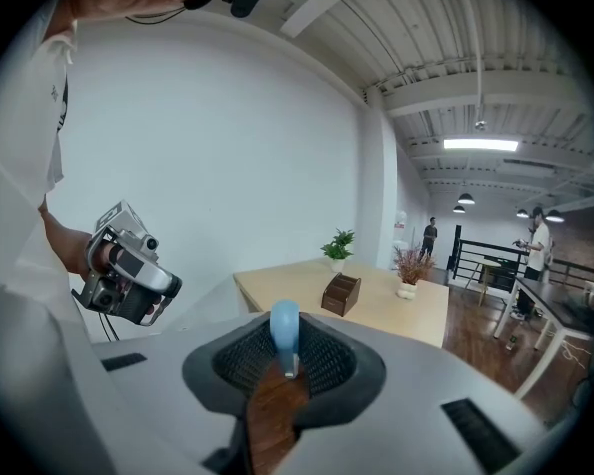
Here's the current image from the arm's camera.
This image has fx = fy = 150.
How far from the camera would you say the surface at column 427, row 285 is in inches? approx. 29.7 inches
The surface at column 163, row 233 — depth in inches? approx. 24.5 inches
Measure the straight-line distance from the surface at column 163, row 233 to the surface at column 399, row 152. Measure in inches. approx. 140.4 inches
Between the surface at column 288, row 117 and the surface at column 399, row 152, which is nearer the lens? the surface at column 288, row 117
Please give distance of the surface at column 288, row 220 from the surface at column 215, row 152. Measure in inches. approx. 25.4 inches
